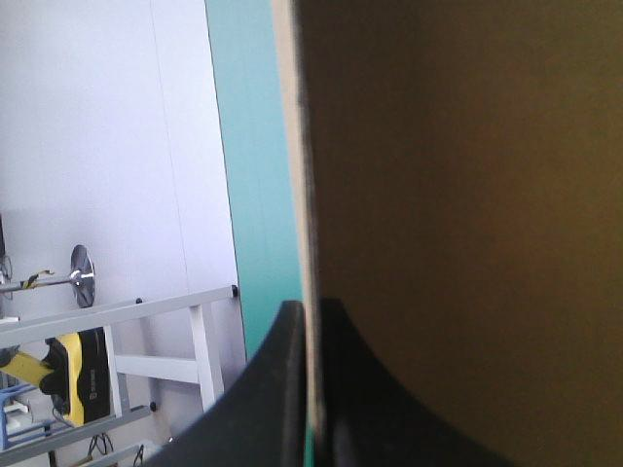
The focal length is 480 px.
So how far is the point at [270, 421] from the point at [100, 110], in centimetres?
264.0
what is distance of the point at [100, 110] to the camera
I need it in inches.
96.0
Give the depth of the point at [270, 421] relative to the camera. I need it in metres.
0.069
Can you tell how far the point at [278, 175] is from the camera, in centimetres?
44.5
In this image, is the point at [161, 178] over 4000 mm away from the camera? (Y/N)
N
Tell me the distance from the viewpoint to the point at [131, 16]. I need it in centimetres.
210.4
